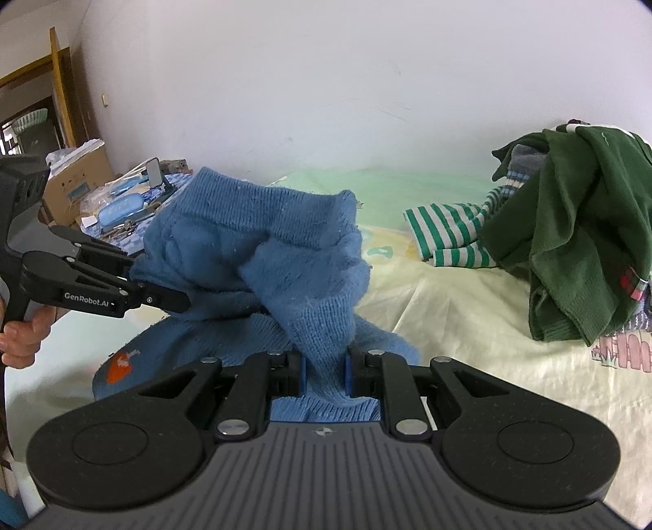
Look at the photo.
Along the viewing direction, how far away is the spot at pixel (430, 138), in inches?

20.0 inches

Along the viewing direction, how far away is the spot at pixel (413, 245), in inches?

14.9 inches

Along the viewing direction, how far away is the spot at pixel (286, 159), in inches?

29.1 inches

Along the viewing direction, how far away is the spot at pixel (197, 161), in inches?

38.2 inches

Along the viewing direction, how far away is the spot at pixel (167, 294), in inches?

8.7 inches

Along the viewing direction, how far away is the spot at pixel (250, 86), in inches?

26.0 inches

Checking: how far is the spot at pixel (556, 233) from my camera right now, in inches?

8.6 inches

